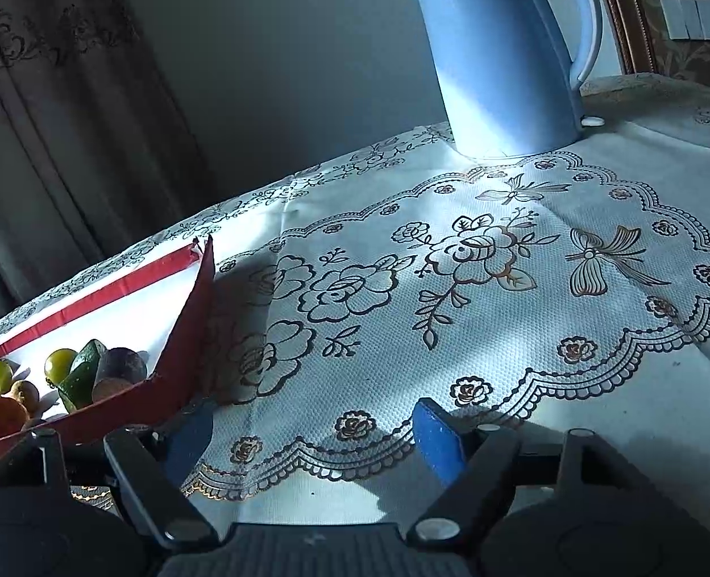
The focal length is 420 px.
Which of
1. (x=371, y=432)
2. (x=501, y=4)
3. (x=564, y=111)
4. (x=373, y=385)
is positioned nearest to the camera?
(x=371, y=432)

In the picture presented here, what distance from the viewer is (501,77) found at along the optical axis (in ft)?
1.19

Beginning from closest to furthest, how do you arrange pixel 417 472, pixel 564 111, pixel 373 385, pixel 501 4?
pixel 417 472 → pixel 373 385 → pixel 501 4 → pixel 564 111

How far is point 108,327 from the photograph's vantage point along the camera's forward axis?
0.36m

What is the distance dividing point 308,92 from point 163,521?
3.993ft

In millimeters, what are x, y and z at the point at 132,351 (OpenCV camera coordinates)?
(-144, 41, 248)

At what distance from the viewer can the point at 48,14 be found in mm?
778

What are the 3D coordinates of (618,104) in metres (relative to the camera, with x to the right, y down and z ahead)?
(0.360, -0.246, 0.453)

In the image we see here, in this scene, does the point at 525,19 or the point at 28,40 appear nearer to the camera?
the point at 525,19

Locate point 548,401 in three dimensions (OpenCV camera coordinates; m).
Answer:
(0.079, 0.045, 0.157)

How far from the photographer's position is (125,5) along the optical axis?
1.01 metres

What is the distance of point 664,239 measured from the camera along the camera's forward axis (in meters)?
0.21

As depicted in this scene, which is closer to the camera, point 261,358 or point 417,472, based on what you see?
point 417,472

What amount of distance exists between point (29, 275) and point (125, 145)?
52.2 centimetres

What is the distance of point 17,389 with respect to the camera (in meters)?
0.27

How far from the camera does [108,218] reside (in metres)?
0.95

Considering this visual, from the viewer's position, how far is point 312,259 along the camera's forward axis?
1.118 ft

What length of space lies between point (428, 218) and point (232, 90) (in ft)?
3.47

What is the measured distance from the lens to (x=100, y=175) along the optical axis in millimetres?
934

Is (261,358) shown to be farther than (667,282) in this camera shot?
Yes

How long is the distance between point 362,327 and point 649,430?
16.2 centimetres

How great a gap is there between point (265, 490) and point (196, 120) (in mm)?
1306

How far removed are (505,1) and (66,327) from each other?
1.794 ft
